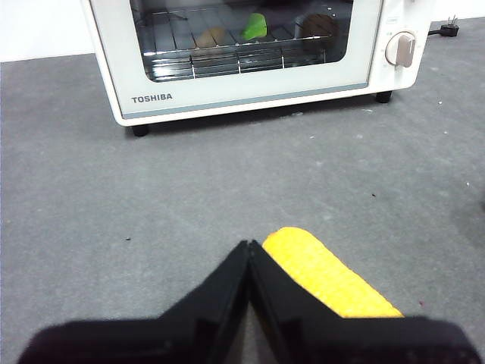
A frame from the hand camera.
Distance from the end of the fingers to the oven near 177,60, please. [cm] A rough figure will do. 29 centimeters.
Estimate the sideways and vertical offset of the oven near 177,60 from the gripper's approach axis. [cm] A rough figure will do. 7 centimeters to the left, then 6 centimeters up.
